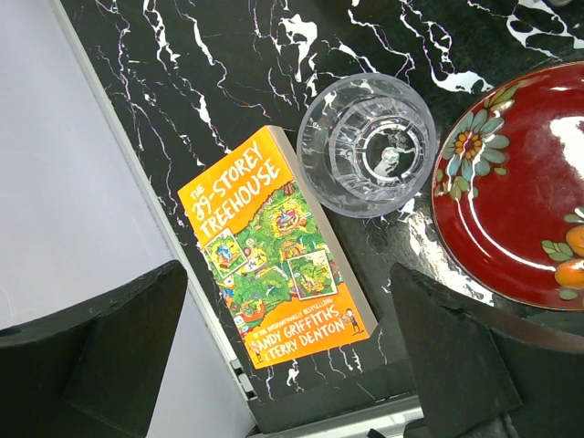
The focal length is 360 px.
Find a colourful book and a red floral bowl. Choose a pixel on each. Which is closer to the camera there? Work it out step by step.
Colourful book: at (293, 296), depth: about 31.9 cm
Red floral bowl: at (507, 182), depth: about 24.7 cm
Comparison: 24.7 < 31.9
Closer to the camera: red floral bowl
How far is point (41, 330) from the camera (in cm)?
7.2
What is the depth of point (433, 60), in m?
0.265
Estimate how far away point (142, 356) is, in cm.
10.6
